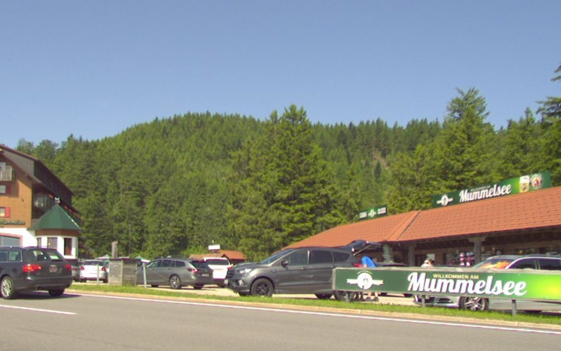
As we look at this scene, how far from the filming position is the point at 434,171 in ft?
243

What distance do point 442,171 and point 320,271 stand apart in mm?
58200

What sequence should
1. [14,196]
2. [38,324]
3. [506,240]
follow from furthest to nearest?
[14,196]
[506,240]
[38,324]

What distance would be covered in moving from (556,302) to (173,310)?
7.66 meters

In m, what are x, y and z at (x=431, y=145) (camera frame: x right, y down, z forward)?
(19.21, -3.54, 75.01)

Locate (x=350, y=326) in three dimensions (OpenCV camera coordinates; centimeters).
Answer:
(124, 259, 976)

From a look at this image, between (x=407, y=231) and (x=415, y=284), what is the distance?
3022 centimetres

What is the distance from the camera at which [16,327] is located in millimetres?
8820

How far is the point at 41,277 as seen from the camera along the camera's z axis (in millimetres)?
13410

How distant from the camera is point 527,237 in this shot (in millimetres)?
32033

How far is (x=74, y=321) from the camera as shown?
31.8 feet

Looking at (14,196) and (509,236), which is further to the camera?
(14,196)

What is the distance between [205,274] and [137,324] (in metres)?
14.9

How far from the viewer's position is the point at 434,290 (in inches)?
474

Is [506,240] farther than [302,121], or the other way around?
[302,121]

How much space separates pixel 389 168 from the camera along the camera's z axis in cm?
7673

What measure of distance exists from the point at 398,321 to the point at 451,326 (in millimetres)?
971

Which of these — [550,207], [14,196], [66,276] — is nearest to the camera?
[66,276]

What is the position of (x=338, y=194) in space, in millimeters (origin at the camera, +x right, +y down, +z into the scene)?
(7254, 2429, 71862)

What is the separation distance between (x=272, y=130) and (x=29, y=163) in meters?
31.8

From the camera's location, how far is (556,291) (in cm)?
1089

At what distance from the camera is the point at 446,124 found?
2798 inches
